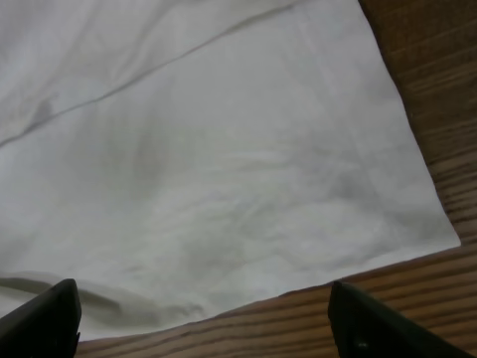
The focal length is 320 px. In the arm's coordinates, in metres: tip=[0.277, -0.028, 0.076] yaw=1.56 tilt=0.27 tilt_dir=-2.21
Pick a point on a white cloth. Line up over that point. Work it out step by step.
White cloth: pixel (158, 152)
Spot straight below the gripper: (247, 199)
Error right in the image ~ -0.051 m
Error up in the image ~ 0.023 m
Image right, in the arm's axes = (cos(yaw), sin(yaw)) = (cos(1.56), sin(1.56)) = (0.011, 1.000)
Image up, in the arm's axes = (-sin(yaw), cos(yaw)) = (-1.000, 0.011)
Move = error right * image right + error up * image up = -0.051 * (0.011, 1.000) + 0.023 * (-1.000, 0.011) = (-0.024, -0.051) m
Goal = tip + move = (0.277, -0.028) + (-0.024, -0.051) = (0.253, -0.079) m
Distance to move = sqrt((-0.024)**2 + (-0.051)**2) = 0.056 m
Lined up already (within 0.02 m)? 0.056 >= 0.02, so no
